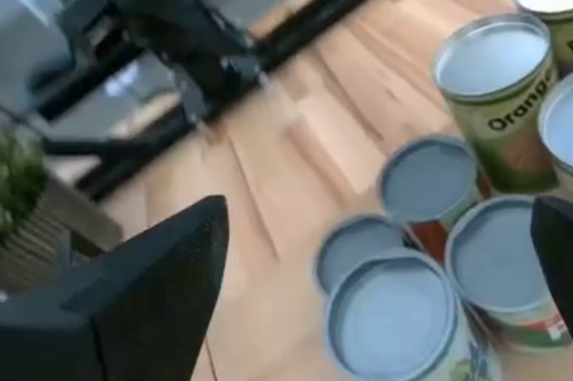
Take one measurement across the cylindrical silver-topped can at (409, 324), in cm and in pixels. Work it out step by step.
Real size ~ 6.7 cm
Edges: (326, 324), (467, 324)
Apparent size = 467 - 326 = 141 px
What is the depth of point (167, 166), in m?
0.67
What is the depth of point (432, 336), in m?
0.21
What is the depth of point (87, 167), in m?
0.74
